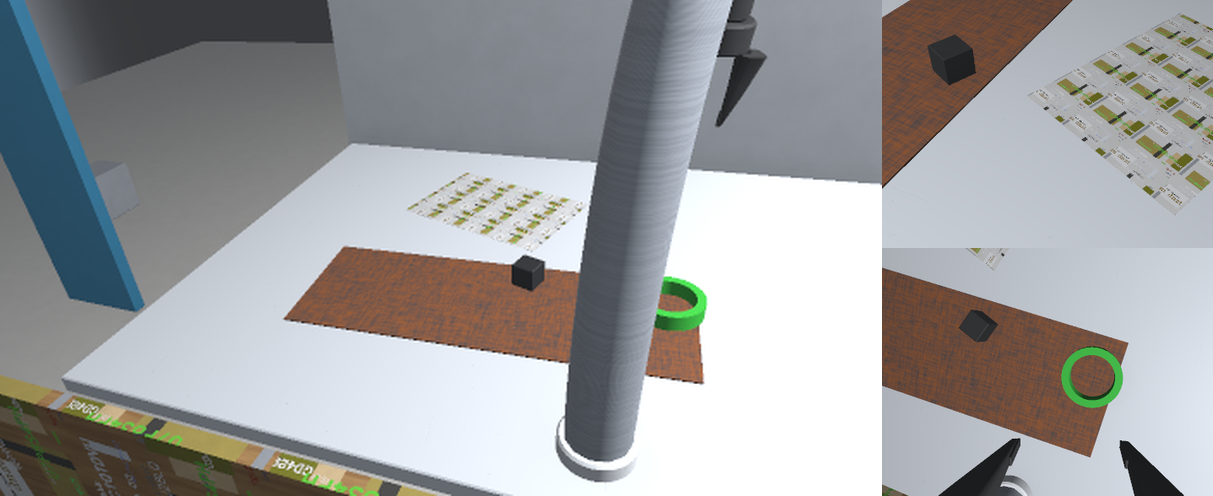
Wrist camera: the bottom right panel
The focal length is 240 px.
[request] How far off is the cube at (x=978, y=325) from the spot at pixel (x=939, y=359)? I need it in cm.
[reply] Close to 12.3 cm.
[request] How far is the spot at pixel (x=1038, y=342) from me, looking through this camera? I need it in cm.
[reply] Depth: 42.8 cm.
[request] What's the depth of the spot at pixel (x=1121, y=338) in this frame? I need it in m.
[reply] 0.397 m from the camera.
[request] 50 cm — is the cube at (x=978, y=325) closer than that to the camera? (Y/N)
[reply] Y
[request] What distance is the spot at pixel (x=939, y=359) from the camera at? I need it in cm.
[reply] 47.5 cm from the camera.
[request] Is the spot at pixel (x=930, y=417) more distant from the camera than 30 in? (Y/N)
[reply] N
